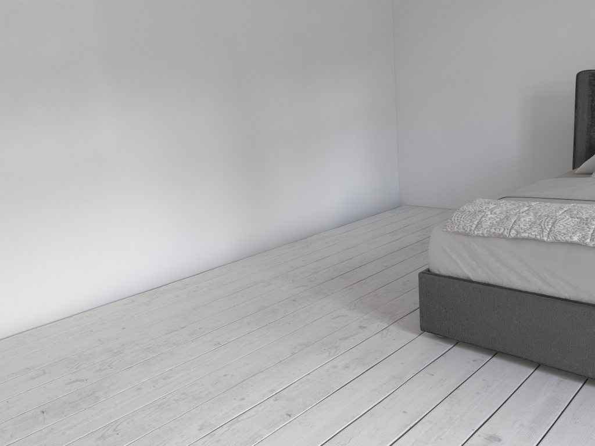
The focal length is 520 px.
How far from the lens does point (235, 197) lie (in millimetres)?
3827

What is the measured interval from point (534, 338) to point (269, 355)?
3.61ft

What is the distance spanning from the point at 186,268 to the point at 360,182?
200cm

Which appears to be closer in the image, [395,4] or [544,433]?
[544,433]

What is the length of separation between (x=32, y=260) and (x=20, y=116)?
0.79 m

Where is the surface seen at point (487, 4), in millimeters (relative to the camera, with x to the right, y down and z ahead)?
(1592, -1816, 4324)

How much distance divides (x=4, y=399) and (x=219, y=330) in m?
0.97

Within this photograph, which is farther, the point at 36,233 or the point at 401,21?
the point at 401,21

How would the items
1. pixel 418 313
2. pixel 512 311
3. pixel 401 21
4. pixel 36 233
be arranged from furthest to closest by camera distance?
1. pixel 401 21
2. pixel 36 233
3. pixel 418 313
4. pixel 512 311

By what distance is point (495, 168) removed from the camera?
15.0 ft

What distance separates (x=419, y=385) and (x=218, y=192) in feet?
7.18

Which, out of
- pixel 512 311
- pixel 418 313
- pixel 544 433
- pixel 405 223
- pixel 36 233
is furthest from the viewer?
pixel 405 223

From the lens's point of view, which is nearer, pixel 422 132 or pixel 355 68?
pixel 355 68

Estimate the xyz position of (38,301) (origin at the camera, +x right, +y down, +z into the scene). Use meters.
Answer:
(-1.46, 0.45, 2.91)

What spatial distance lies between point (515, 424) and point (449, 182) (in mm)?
3454

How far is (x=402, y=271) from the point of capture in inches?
130

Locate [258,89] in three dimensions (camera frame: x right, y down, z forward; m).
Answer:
(-0.30, -0.99, 3.88)

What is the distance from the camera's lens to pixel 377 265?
3446 millimetres

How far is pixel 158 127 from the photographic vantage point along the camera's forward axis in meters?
3.33

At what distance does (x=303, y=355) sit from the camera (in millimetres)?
2289

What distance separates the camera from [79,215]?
3026mm

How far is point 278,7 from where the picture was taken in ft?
12.9

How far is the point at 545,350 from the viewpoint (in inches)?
77.3
